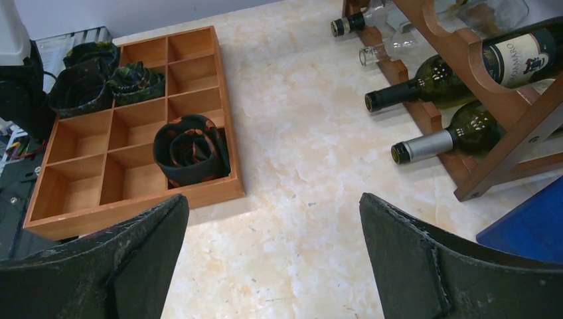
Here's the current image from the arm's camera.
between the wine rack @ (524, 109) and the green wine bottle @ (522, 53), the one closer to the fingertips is the wine rack.
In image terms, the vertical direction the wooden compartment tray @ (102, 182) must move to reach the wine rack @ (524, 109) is up.
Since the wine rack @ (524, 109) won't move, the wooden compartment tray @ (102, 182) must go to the right in the image to meet it.
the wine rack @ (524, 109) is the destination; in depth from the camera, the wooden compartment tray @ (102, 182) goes closer
